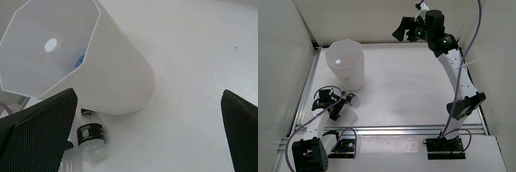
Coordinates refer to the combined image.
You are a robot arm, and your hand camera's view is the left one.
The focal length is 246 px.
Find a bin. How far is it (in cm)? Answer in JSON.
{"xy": [117, 70], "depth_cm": 44.4}
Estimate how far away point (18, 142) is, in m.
0.09
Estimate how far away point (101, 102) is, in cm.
46.3
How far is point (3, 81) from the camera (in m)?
0.40
